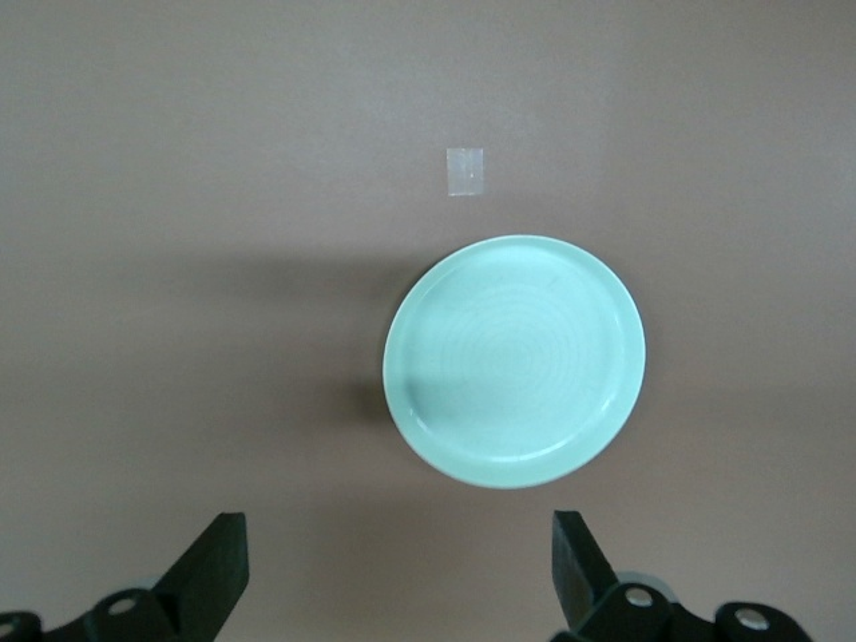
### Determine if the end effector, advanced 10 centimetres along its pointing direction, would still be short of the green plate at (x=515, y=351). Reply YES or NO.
YES.

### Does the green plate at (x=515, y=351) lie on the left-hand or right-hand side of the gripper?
Right.

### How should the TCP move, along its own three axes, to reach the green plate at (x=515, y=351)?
Right: 7.0 centimetres, up: 2.7 centimetres and forward: 21.0 centimetres.

